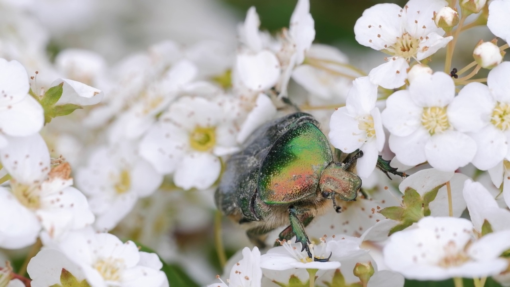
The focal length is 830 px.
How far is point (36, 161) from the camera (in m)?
0.071
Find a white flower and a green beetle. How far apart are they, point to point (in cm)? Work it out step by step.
White flower: at (318, 250), depth ≈ 7.5 cm
Green beetle: at (285, 179), depth ≈ 7.5 cm
Offset in the image plane ≈ 0.7 cm
Depth offset = 7.5 - 7.5 = 0.0 cm
Distance = √(offset in the image plane² + depth offset²) = √(0.7² + 0.0²) = 0.7 cm
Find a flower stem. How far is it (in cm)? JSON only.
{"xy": [340, 65], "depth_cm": 8.6}
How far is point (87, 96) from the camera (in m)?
0.074
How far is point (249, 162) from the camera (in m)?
0.081
